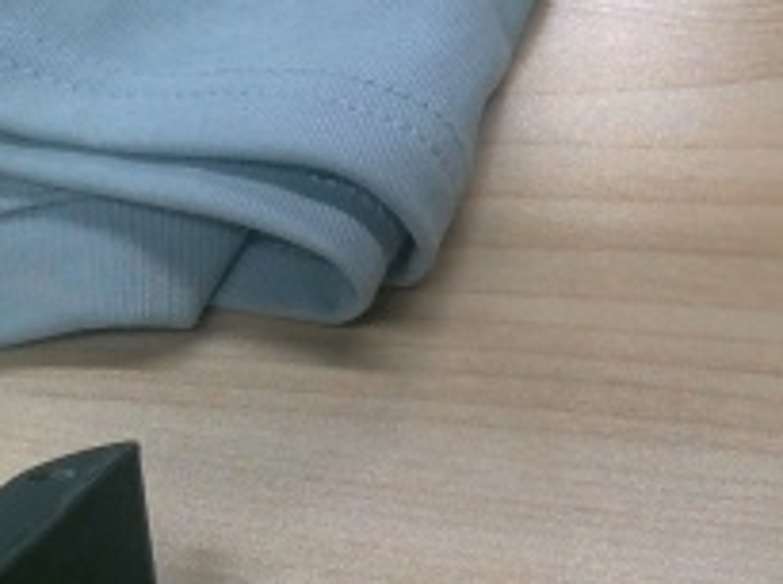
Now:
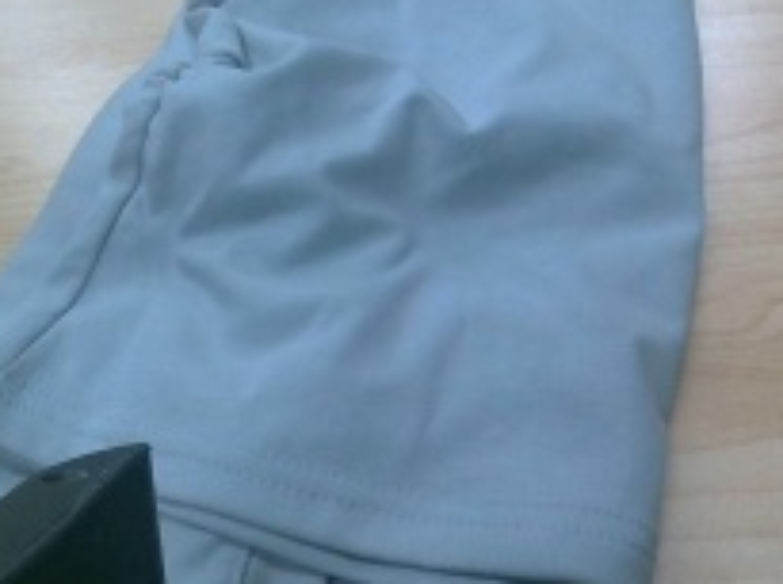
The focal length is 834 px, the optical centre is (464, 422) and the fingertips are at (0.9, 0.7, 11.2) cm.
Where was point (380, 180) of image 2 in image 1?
out of view
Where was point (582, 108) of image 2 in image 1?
out of view
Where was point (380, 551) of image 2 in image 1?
[24, 120]
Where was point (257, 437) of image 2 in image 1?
out of view
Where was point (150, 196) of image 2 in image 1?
out of view
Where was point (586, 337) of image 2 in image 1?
out of view
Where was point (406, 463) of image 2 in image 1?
[98, 21]
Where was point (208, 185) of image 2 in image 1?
out of view
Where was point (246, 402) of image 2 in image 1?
out of view
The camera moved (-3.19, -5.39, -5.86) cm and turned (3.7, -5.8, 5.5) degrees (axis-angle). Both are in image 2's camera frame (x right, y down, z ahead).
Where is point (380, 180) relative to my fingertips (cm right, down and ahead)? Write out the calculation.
Same point in image 1: out of view, so can't triangulate
Depth by eye ~ 22.1 cm
Right of the camera = (x - centre x) * depth / focal length = (380 - 464) * 22.1 / 834 = -2.2 cm
Down from the camera = (y - centre y) * depth / focal length = (180 - 422) * 22.1 / 834 = -6.4 cm
From the fingertips = (right, down, depth) - fingertips = (-2.2, -6.4, 22.1) - (0.9, 0.7, 11.2) = (-3.1, -7.1, 10.9) cm
Between the fingers? no
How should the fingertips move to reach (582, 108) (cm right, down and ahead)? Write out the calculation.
Same point in image 1: out of view, so can't triangulate
Depth by eye ~ 22.7 cm
Right of the camera = (x - centre x) * depth / focal length = (582 - 464) * 22.7 / 834 = 3.2 cm
Down from the camera = (y - centre y) * depth / focal length = (108 - 422) * 22.7 / 834 = -8.5 cm
From the fingertips = (right, down, depth) - fingertips = (3.2, -8.5, 22.7) - (0.9, 0.7, 11.2) = (2.3, -9.2, 11.5) cm
Between the fingers? no
